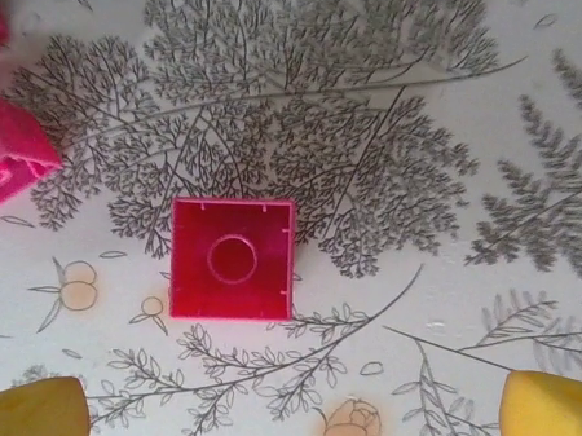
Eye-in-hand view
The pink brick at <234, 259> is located 1.9 in from the end effector's fingertips.
